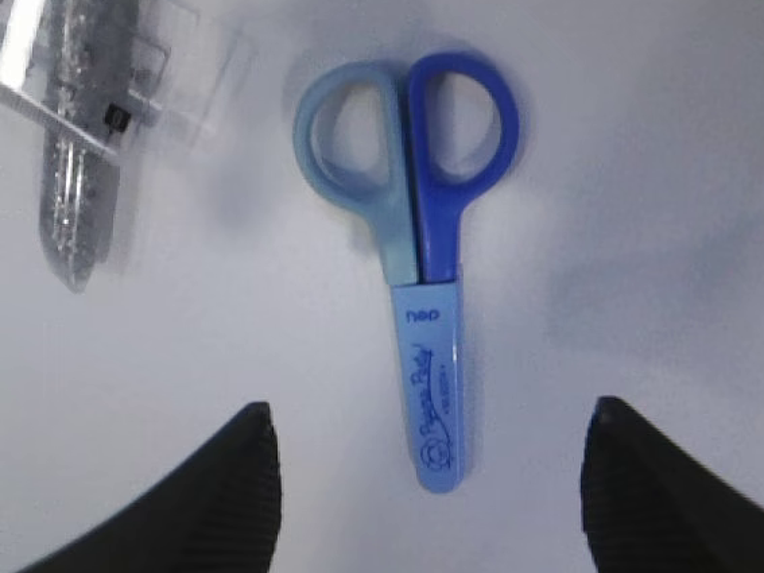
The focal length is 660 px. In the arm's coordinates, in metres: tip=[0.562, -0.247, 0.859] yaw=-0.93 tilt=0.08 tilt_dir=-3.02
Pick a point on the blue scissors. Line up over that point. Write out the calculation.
Blue scissors: at (418, 273)
Going straight down, the gripper lands at: (432, 276)
Offset right in the picture ≈ -0.004 m
Offset up in the picture ≈ 0.000 m
Picture right, in the arm's axes = (cos(yaw), sin(yaw)) = (cos(-0.93), sin(-0.93)) = (0.598, -0.802)
Picture up, in the arm's axes = (-sin(yaw), cos(yaw)) = (0.802, 0.598)
Move = offset right × picture right + offset up × picture up = -0.004 × (0.598, -0.802) + 0.000 × (0.802, 0.598) = (-0.002, 0.003) m
Target = tip + move = (0.562, -0.247) + (-0.002, 0.003) = (0.560, -0.244) m
Distance to move = √((-0.002)² + 0.003²) = 0.004 m
Lined up before moving (within 0.02 m)? 0.004 < 0.02, so yes
